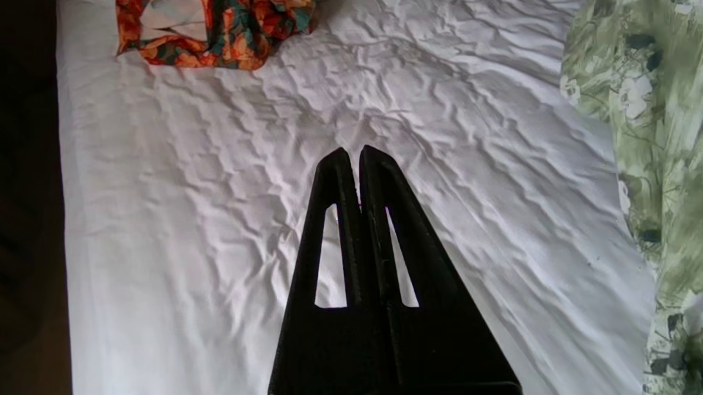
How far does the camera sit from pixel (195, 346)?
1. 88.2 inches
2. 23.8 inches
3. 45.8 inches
2. 23.8 inches
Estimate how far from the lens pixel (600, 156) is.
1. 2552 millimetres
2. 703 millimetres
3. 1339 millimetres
2. 703 millimetres
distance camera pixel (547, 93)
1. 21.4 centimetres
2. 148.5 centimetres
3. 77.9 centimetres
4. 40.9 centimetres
3. 77.9 centimetres
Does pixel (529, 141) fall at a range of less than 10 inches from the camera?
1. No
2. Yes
1. No
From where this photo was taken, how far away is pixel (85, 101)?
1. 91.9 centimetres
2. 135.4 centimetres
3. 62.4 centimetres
1. 91.9 centimetres
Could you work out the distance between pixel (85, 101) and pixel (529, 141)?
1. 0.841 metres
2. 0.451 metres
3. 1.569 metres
1. 0.841 metres
